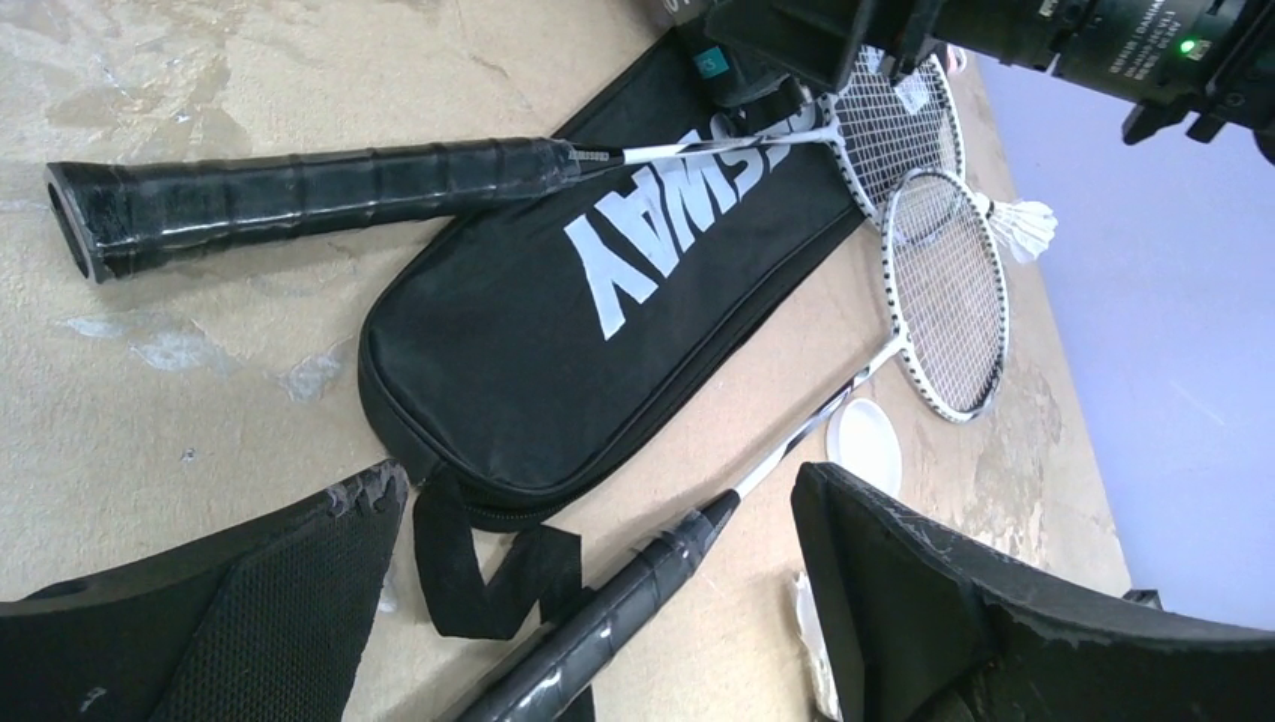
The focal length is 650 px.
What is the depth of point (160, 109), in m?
0.197
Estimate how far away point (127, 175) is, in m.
0.159
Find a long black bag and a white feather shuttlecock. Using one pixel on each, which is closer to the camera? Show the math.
Long black bag: pixel (578, 301), depth ≈ 27.2 cm
White feather shuttlecock: pixel (1024, 221), depth ≈ 59.9 cm
Comparison: 27.2 < 59.9
Answer: long black bag
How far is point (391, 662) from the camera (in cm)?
20.0
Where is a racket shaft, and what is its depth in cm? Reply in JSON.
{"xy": [148, 217], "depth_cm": 16.0}
